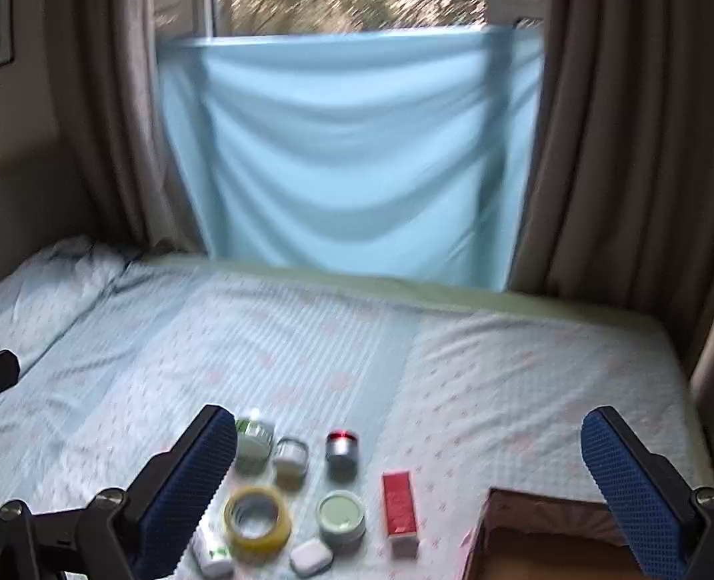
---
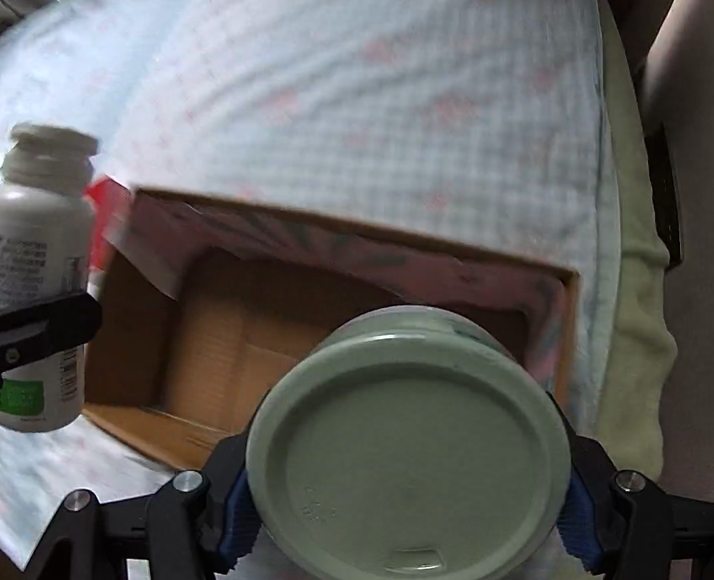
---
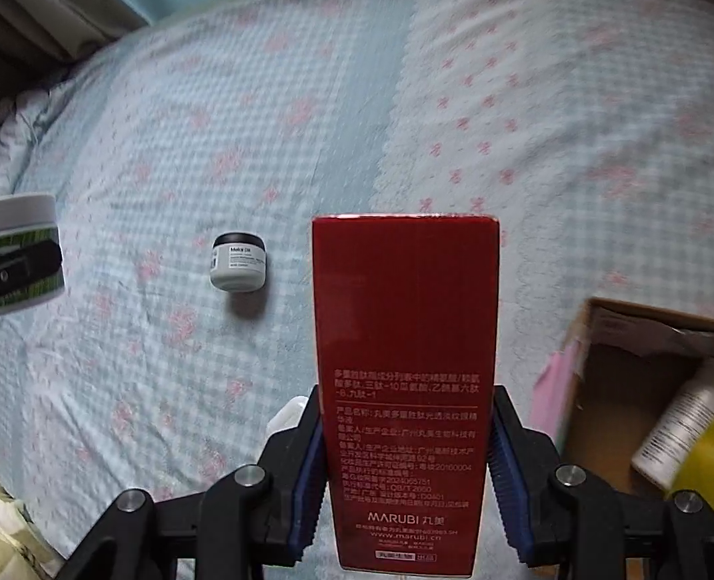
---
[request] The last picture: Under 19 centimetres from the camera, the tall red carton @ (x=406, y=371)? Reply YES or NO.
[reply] YES
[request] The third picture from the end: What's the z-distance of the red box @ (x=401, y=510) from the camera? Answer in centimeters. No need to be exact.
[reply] 51
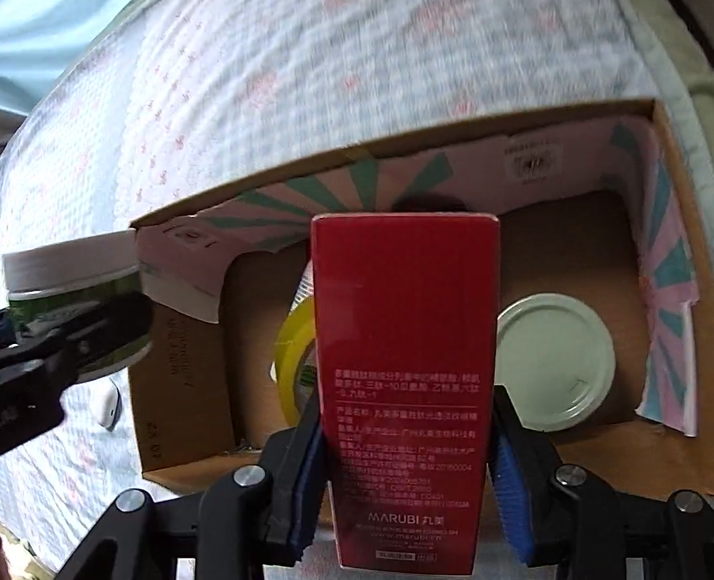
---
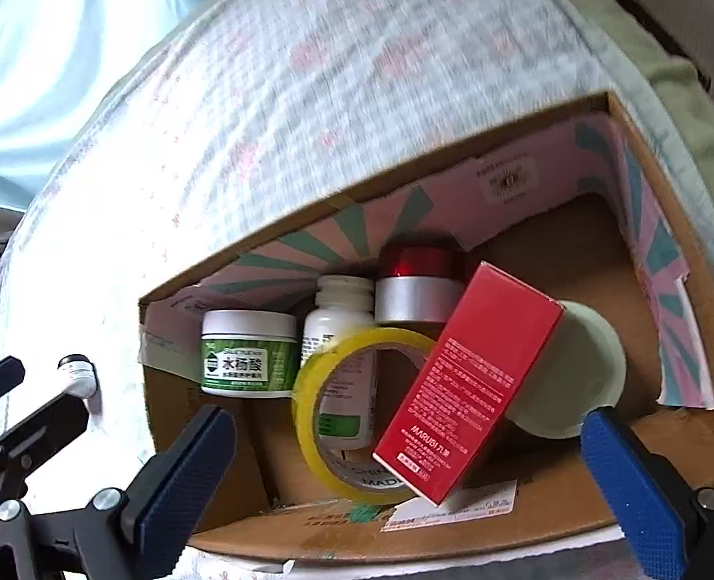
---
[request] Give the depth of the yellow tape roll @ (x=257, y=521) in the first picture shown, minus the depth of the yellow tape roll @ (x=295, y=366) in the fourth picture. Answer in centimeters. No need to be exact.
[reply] 35
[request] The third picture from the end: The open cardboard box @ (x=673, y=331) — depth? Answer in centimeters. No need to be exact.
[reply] 20
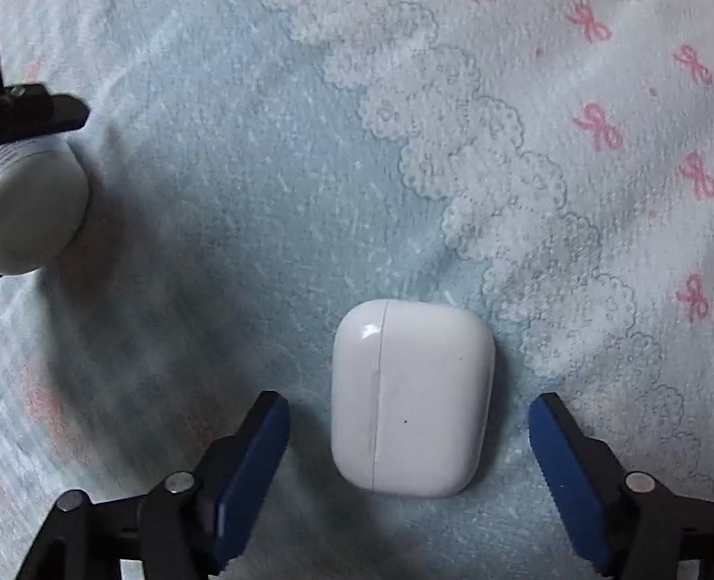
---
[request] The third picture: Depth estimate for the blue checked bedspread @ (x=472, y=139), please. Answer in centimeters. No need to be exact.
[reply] 37
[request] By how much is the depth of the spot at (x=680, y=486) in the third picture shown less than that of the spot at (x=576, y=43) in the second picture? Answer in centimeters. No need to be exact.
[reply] 16
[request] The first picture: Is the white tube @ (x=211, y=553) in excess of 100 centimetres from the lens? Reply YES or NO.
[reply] NO
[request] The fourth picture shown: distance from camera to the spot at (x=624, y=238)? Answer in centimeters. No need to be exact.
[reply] 20
